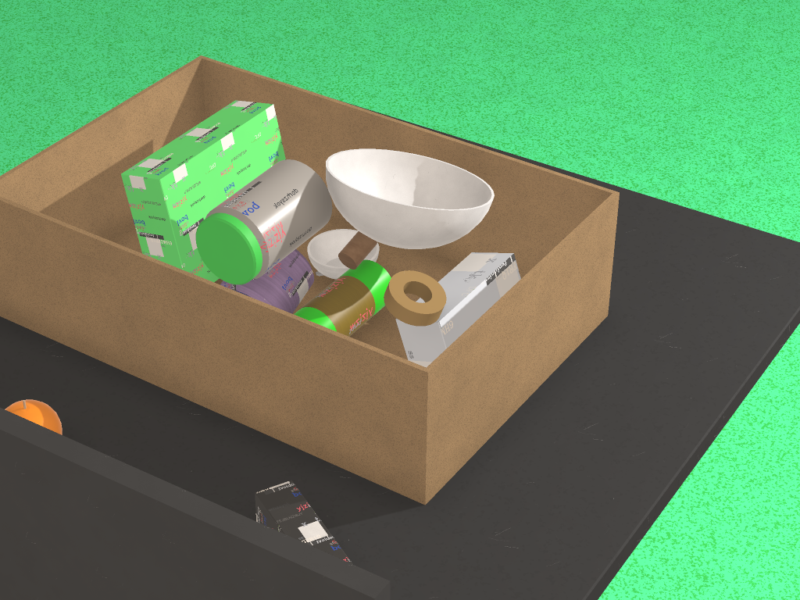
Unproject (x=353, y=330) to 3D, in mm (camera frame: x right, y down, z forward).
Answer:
(-53, 34, 1943)

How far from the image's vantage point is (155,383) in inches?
74.72

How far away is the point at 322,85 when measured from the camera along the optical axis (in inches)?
154.55

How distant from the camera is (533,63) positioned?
158.39 inches

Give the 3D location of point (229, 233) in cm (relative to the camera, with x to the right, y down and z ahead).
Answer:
(-18.2, -7.0, 182.1)

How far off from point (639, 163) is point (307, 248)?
1.724 m

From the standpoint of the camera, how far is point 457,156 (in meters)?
2.018

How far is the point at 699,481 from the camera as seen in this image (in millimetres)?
2806

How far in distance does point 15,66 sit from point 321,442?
96.54 inches

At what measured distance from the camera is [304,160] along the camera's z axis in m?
2.164

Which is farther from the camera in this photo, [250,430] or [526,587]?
[250,430]

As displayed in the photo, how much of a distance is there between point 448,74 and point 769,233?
189.8 cm

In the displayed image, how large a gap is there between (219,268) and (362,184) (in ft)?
0.727

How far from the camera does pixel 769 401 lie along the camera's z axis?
2.982 metres

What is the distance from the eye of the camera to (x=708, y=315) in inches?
79.41

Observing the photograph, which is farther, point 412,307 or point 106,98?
point 106,98

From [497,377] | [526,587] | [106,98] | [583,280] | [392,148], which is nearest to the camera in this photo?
[526,587]
